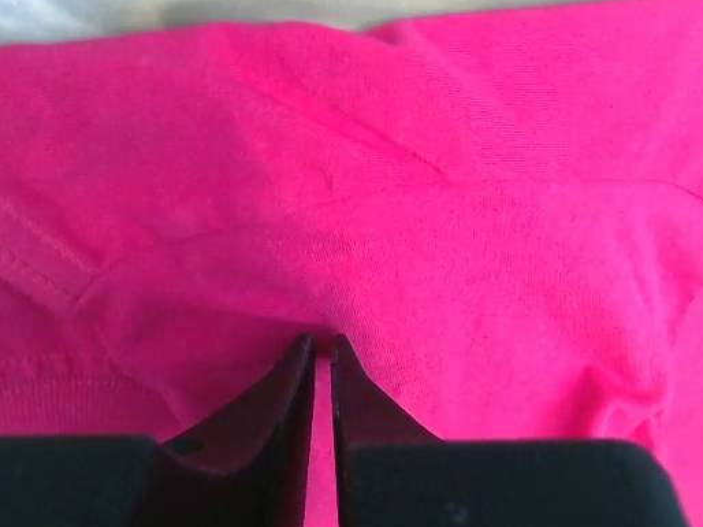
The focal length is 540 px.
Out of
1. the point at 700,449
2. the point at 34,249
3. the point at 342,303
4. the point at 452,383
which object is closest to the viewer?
the point at 34,249

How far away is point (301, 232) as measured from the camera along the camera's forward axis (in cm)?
14.2

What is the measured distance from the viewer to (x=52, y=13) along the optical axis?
109mm

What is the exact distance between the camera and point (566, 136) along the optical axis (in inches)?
6.54

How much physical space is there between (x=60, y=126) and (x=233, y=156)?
3.8 cm

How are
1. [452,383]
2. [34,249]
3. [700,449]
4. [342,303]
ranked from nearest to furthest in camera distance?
[34,249]
[342,303]
[452,383]
[700,449]

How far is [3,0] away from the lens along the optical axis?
106mm

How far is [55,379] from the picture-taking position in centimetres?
13.4

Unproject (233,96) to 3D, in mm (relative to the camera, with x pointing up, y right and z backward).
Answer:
(39, -28, -126)

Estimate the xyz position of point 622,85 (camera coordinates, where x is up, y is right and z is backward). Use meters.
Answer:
(0.055, 0.085, -0.168)

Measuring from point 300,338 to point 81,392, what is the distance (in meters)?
0.059

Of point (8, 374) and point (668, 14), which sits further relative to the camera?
point (668, 14)

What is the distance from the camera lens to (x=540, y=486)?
0.105 ft

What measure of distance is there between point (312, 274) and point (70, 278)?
0.197ft

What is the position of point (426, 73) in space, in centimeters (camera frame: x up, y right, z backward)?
(5.1, 2.0, -14.4)

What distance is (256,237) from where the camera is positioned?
0.139m

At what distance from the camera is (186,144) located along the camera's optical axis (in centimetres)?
12.6

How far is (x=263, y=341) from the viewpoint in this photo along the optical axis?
15.0 cm

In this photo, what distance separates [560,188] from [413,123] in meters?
0.056

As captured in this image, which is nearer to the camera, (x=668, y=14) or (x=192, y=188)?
(x=192, y=188)

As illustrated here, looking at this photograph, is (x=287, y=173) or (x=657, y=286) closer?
(x=287, y=173)

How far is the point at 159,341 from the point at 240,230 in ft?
0.119

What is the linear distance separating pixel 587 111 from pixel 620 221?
0.040 meters
